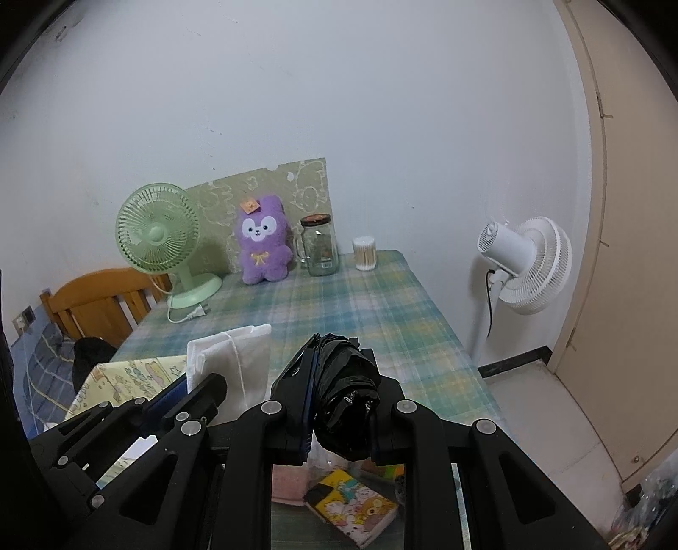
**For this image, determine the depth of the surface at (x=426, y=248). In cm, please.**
74.6

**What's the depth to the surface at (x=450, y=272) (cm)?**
78.6

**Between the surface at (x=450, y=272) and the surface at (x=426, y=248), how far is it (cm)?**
12.4

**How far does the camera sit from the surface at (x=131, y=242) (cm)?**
44.8

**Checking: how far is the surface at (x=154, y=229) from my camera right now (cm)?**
45.3

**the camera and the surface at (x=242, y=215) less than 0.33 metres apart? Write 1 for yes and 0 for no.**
0

